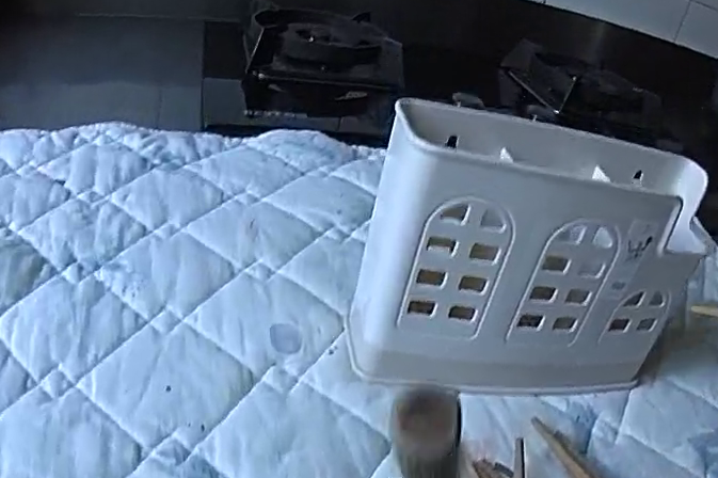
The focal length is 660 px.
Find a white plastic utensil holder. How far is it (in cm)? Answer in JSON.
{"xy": [522, 264], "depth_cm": 32.8}
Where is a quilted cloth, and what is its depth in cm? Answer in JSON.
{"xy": [85, 392], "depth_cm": 30.4}
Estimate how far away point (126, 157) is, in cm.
48.1
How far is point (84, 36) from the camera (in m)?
0.76
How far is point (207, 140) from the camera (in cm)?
54.0
